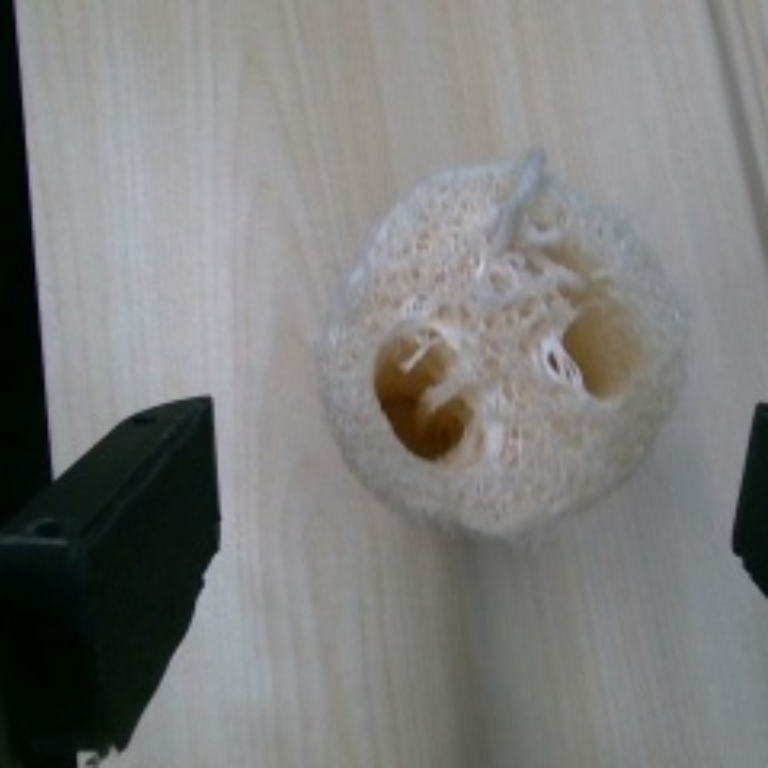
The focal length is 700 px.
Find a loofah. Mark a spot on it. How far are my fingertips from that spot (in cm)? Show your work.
Where the fingertips would meet: at (463, 424), depth: about 11.2 cm
Loofah: at (500, 344), depth: about 11.5 cm
Ahead = object depth - fingertip depth = 11.5 - 11.2 = 0.3 cm
Right of the fingertips: about 0.6 cm
Down from the fingertips: about -1.3 cm
Distance = sqrt(ahead^2 + right^2 + down^2) = sqrt(0.3^2 + 0.6^2 + (-1.3)^2) = 1.5 cm
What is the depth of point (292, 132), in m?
0.206
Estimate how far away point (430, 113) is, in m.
0.206
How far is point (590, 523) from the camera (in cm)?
18.9
